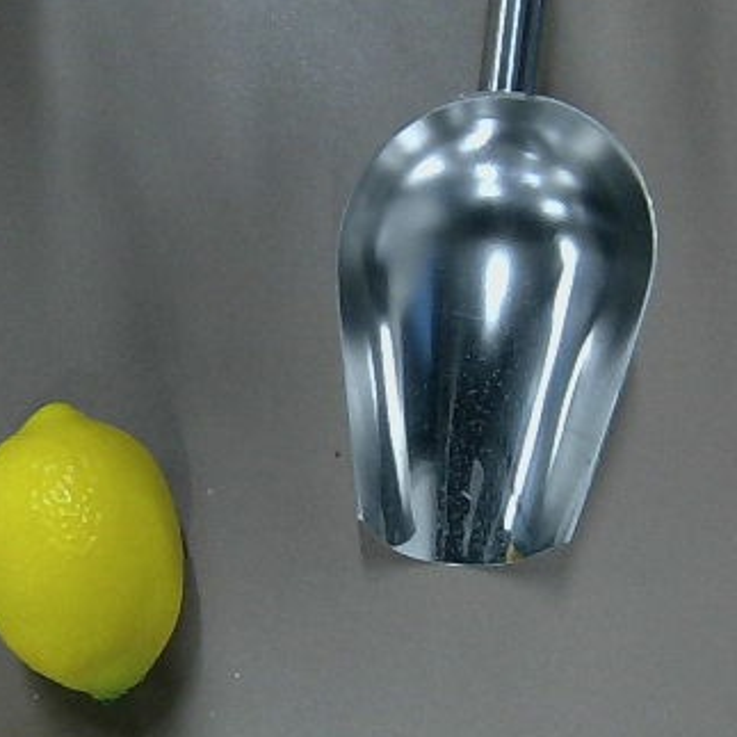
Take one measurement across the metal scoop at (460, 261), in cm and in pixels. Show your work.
True span ≈ 9.6 cm
Opposite edges: (338, 261), (653, 261)
Span in pixels = 653 - 338 = 315 px
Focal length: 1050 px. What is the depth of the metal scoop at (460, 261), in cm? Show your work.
Distance from the camera = focal length * true span / span in pixels = 1050 * 9.6 / 315 = 32.0 cm
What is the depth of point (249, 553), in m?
0.366
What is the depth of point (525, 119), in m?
0.316
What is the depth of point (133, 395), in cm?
36.9
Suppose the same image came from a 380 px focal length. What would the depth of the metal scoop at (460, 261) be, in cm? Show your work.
Distance from the camera = focal length * true span / span in pixels = 380 * 9.6 / 315 = 11.6 cm
